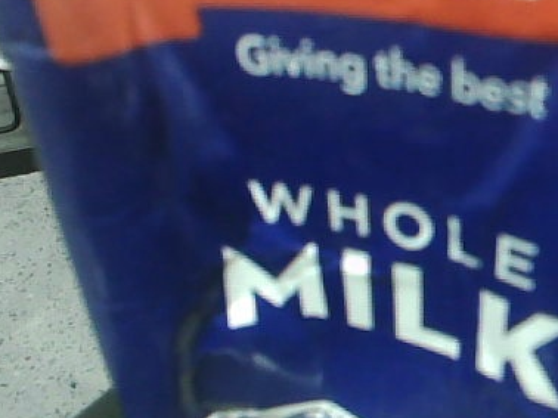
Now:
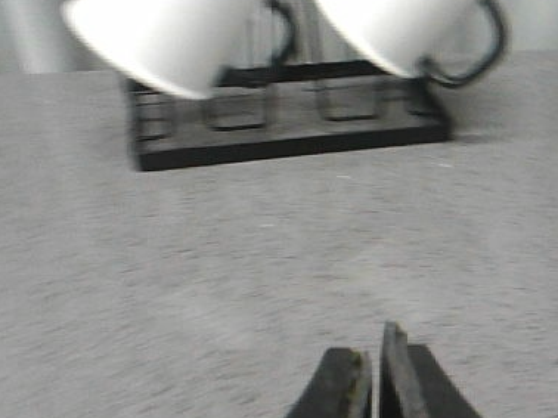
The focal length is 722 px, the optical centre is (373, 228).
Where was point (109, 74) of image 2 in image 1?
out of view
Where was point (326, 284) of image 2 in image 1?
out of view
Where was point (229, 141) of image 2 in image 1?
out of view
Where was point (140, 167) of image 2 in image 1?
out of view
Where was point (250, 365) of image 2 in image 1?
out of view
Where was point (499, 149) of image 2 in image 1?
hidden
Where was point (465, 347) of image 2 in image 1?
out of view
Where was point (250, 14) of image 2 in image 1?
out of view
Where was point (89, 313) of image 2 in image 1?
out of view
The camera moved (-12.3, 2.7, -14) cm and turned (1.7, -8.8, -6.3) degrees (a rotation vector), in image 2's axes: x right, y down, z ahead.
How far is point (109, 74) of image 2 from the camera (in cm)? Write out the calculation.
Same point in image 1: out of view, so can't triangulate
Estimated depth ≈ 62.2 cm
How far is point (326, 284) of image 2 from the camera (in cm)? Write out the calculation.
Same point in image 1: out of view, so can't triangulate
Estimated depth ≈ 39.6 cm
